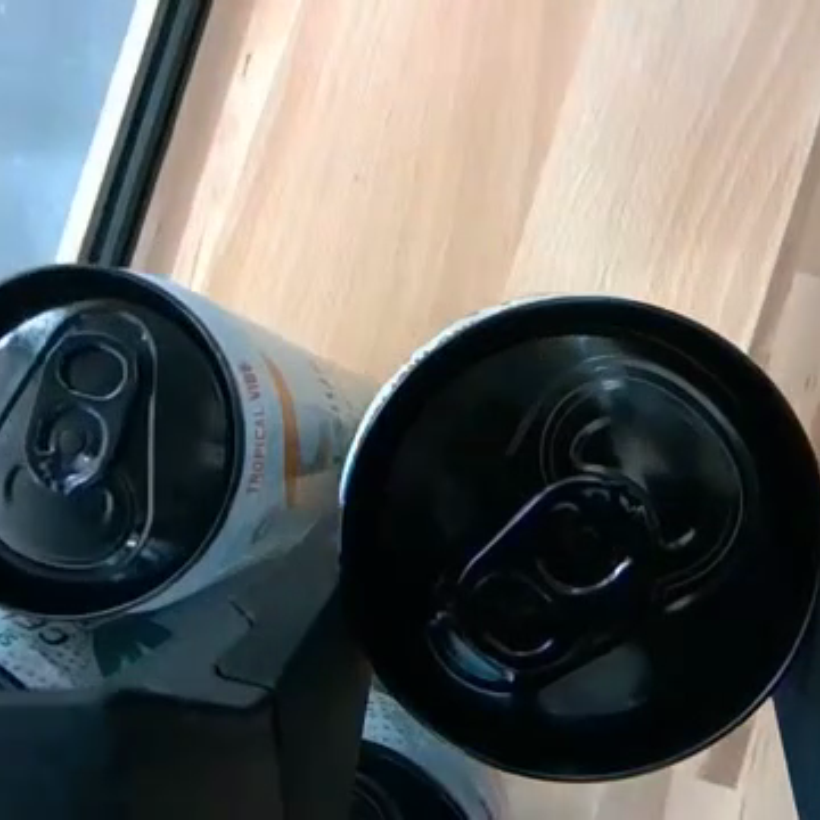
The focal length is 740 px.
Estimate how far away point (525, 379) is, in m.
0.090
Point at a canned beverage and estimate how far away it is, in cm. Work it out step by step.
Location: (128, 431)
Edge pixels: (68, 615), (173, 285)
Apparent size = √((173 - 68)² + (615 - 285)²) = 346 px
Real size ≈ 5.1 cm
Depth = focal length · real size / apparent size = 740 · 5.1 / 346 = 10.9 cm
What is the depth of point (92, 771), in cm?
4.4
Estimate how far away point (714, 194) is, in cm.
26.2
